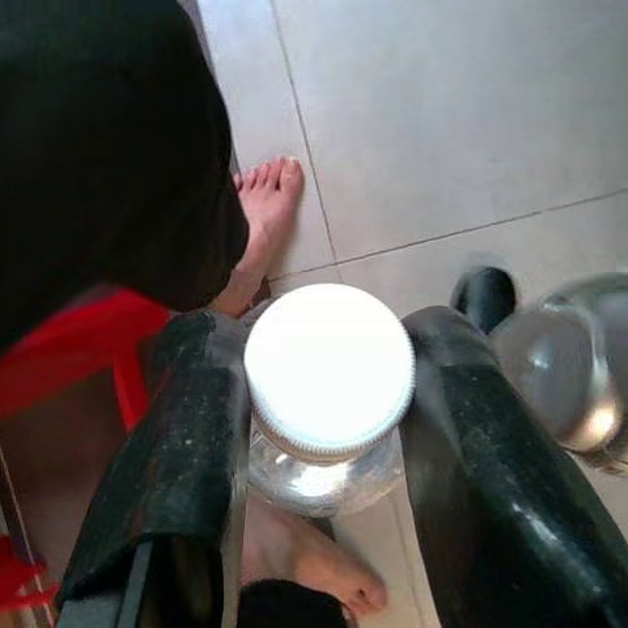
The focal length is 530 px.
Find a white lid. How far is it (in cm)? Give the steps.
Location: (329, 360)
Endpoints: (314, 286), (348, 458)
Size in the image = √((348 − 314)² + (458 − 286)²) = 175 px
Actual size ≈ 2.9 cm
Depth = focal length × actual size / size in the image = 530 × 2.9 / 175 = 8.8 cm
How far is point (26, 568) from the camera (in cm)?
85.2
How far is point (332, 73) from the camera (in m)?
0.645
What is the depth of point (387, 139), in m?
0.641
